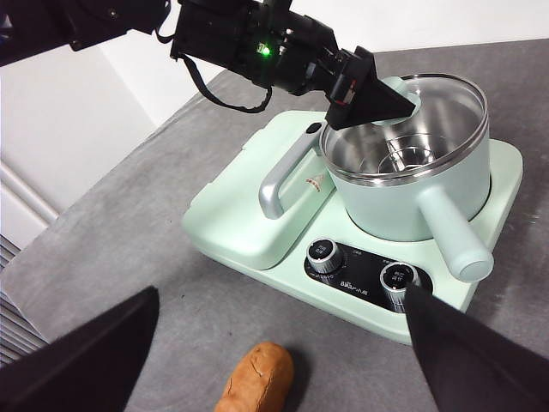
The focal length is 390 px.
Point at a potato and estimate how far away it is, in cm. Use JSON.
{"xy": [258, 378], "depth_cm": 35.8}
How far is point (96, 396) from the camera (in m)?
0.089
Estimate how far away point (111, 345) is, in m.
0.094
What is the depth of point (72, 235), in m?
0.770
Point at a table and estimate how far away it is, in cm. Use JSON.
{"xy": [155, 258], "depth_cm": 61.8}
